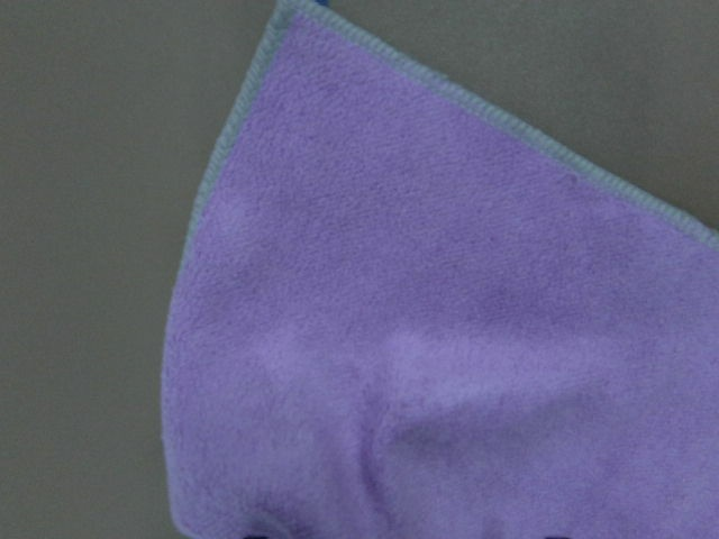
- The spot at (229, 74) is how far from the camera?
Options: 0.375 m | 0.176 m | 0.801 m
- 0.176 m
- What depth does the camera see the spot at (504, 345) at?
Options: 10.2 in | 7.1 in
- 7.1 in
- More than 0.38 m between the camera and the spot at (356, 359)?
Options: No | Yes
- No
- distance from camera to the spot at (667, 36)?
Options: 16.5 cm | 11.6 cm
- 16.5 cm
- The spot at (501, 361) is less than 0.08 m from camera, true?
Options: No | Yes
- No
